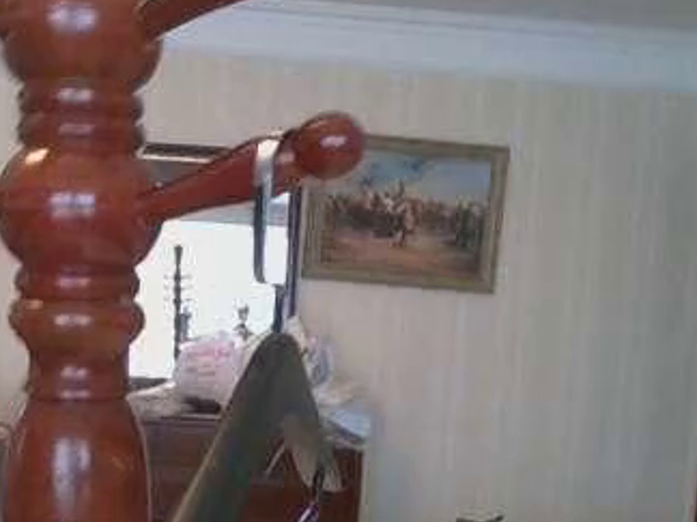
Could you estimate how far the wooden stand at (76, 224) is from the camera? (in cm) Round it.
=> The wooden stand at (76, 224) sits about 41 cm away.
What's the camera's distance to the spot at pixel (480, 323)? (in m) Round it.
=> 3.68 m or so.
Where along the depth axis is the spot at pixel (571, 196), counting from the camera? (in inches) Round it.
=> 149 in.
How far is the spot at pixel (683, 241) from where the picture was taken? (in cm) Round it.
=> The camera is 387 cm from the spot at pixel (683, 241).
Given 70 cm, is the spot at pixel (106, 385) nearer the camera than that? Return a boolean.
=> True
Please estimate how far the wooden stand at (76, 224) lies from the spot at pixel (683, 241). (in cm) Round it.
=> I get 378 cm.
